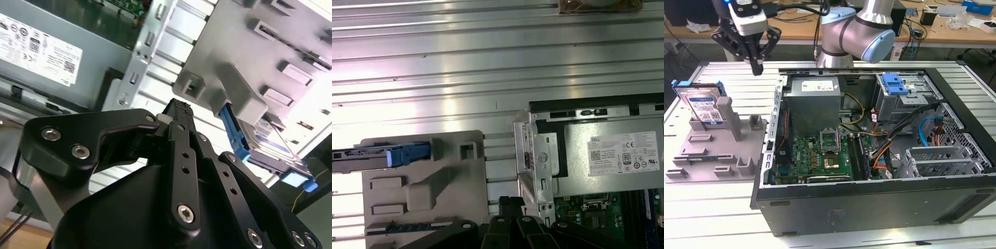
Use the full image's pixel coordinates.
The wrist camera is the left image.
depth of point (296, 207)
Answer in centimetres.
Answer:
It's roughly 172.3 cm from the lens.
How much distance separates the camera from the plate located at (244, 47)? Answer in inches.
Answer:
The depth is 12.7 in.
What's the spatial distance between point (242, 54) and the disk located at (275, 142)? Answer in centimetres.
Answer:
About 14.8 cm, straight-line.
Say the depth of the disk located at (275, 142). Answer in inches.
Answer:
It's 11.4 in away.
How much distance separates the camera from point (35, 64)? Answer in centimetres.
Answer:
It's 19.8 cm away.
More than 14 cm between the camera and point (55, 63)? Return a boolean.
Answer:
True
